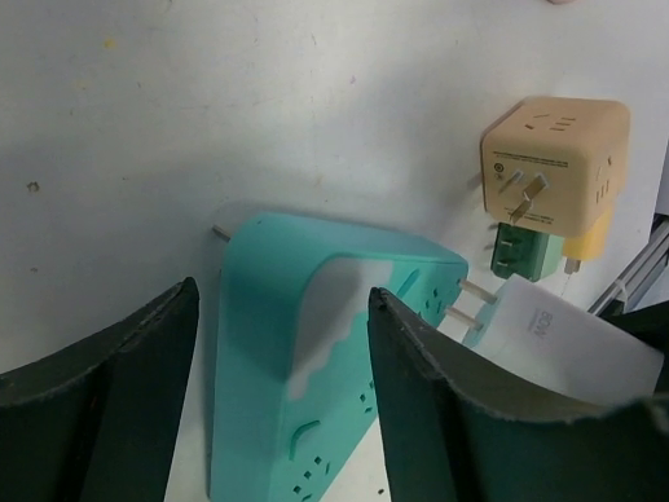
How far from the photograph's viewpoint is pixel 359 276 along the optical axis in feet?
0.519

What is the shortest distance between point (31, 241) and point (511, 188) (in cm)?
23.4

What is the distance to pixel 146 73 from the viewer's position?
0.140 metres

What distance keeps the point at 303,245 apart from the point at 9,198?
79 millimetres

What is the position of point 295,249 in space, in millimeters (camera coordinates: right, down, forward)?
(-11, -1, 147)

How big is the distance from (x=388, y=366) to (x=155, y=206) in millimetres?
86

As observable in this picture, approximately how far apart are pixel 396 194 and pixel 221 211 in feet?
0.317

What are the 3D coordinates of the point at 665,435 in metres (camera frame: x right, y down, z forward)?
(0.023, 0.013, 0.036)

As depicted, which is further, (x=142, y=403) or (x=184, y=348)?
(x=184, y=348)

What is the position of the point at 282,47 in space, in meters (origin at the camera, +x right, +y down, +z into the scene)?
(-0.018, -0.070, 0.171)

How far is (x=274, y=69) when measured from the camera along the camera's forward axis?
0.562ft

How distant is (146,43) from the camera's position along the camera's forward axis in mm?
138

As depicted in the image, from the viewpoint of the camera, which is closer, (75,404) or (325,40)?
(75,404)

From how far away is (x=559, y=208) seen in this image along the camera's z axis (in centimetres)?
26.9

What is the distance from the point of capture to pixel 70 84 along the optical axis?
126 millimetres

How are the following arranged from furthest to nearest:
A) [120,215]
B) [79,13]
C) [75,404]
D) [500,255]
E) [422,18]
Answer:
[500,255] → [422,18] → [120,215] → [79,13] → [75,404]

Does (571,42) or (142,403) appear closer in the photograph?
(142,403)

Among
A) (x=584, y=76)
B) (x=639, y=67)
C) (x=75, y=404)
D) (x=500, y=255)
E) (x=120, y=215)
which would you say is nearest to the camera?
(x=75, y=404)

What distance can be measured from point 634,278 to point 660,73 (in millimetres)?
239

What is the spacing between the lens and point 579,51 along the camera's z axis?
0.341 meters

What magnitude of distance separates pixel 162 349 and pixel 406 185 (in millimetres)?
161

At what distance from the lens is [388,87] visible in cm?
21.5

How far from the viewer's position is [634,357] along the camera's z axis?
0.591 ft
